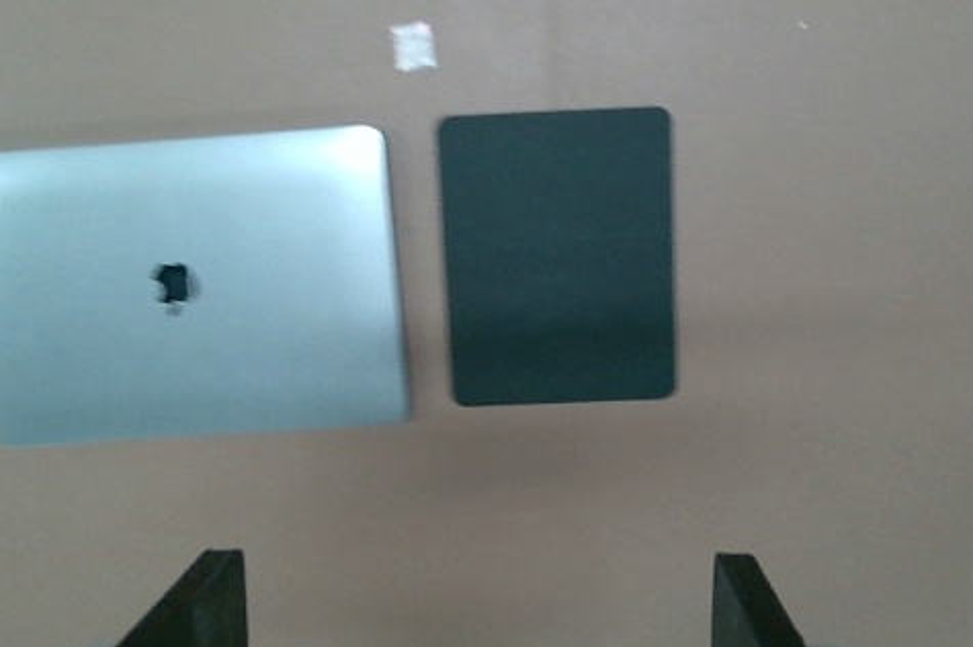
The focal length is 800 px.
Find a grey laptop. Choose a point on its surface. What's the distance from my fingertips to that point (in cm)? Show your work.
Where the fingertips would meet: at (481, 571), depth: about 16.4 cm
Grey laptop: at (177, 287), depth: about 55.9 cm
Ahead = object depth - fingertip depth = 55.9 - 16.4 = 39.5 cm
Right of the fingertips: about -24.0 cm
Down from the fingertips: about -5.0 cm
Straight-line distance = sqrt(ahead^2 + right^2 + down^2) = sqrt(39.5^2 + (-24.0)^2 + (-5.0)^2) = 46.5 cm
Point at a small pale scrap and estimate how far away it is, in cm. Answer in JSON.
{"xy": [412, 37], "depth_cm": 54.1}
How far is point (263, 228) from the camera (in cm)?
55.2
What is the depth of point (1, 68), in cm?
54.8
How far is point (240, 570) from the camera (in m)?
0.160
